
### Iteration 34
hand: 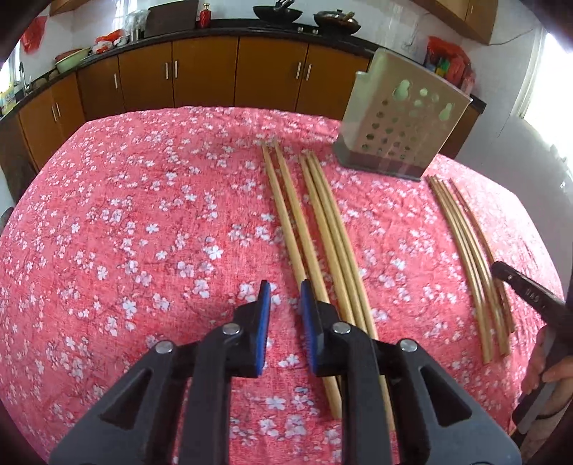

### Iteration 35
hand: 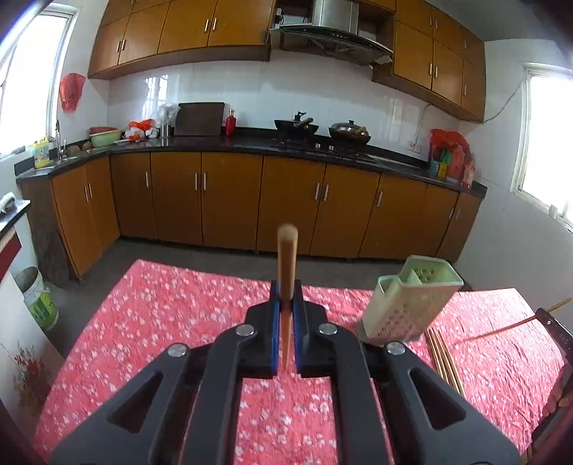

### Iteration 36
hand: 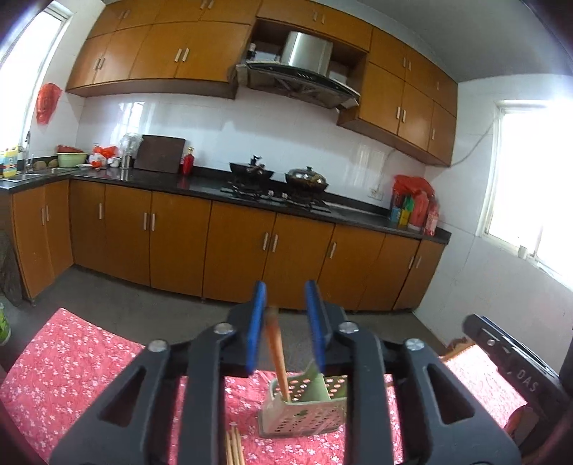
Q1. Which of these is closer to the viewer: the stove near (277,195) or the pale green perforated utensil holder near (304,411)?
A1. The pale green perforated utensil holder.

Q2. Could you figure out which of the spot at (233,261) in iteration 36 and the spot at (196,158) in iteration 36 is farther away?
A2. The spot at (196,158) in iteration 36.

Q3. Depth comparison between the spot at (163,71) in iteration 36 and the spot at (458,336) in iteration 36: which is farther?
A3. The spot at (458,336) in iteration 36.

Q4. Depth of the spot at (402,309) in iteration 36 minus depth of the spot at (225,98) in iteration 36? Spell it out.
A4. Thirty-four centimetres.

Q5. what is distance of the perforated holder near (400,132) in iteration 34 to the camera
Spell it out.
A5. Twenty centimetres.

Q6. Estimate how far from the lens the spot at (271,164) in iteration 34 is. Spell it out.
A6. Twenty-two centimetres.

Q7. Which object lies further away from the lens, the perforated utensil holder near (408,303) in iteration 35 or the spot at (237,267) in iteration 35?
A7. The spot at (237,267) in iteration 35.

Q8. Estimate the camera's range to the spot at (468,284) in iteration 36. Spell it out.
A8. One hundred twenty-nine centimetres.

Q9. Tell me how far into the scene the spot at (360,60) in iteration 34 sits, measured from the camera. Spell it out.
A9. Ninety-four centimetres.

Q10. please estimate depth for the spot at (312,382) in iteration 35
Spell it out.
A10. Twenty-five centimetres.

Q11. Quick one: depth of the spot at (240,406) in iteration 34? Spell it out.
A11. Nine centimetres.

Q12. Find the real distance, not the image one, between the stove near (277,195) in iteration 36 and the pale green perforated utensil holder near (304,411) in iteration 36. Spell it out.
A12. One hundred thirty-four centimetres.

